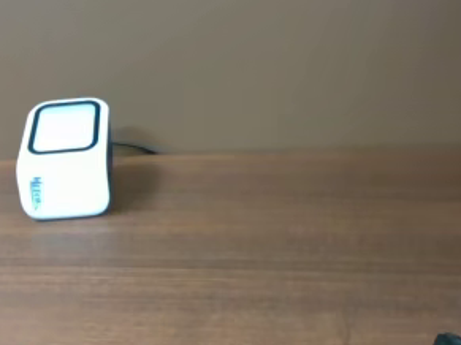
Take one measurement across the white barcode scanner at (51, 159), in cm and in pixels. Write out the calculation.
True span ~ 9.2 cm
Edge pixels: (18, 159), (110, 159)
Span in pixels = 110 - 18 = 92 px
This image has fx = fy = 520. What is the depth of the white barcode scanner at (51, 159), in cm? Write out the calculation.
Depth = focal length * true span / span in pixels = 520 * 9.2 / 92 = 52.0 cm
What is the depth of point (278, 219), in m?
0.49
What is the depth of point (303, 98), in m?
0.60
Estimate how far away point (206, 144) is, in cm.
63.4
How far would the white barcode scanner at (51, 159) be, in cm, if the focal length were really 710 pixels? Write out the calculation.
Depth = focal length * true span / span in pixels = 710 * 9.2 / 92 = 71.0 cm
